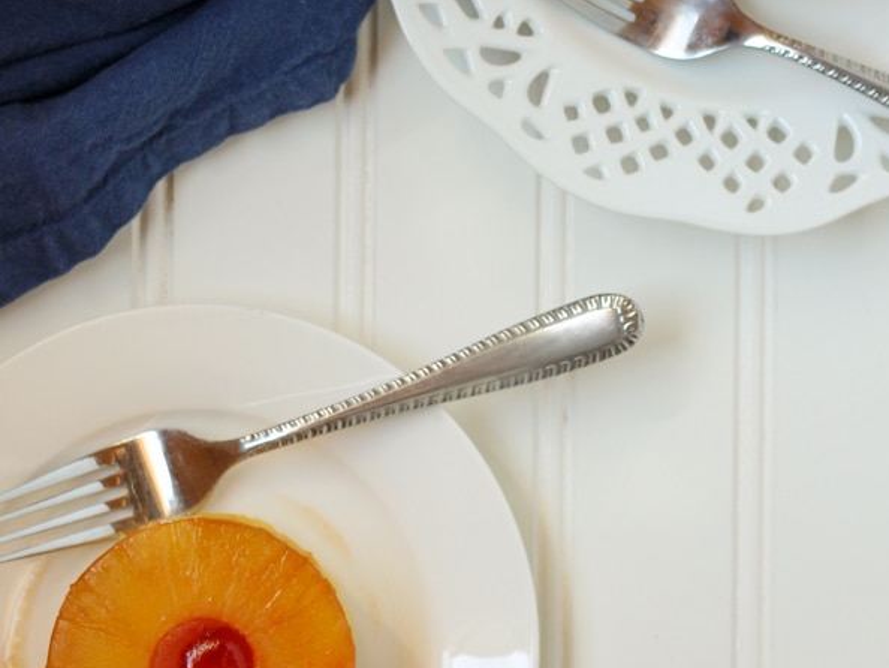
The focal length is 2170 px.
The range from the camera to the fork handle at <481, 366> is 58 centimeters.
Measured end to end, the fork handle at <481, 366> is approximately 11 centimeters.
